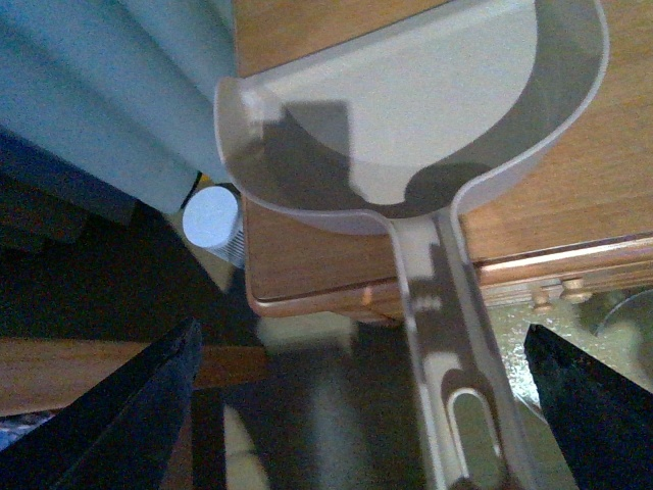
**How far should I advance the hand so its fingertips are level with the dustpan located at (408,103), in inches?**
8.3 inches

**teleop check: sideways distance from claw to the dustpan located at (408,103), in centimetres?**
4.8 centimetres to the right

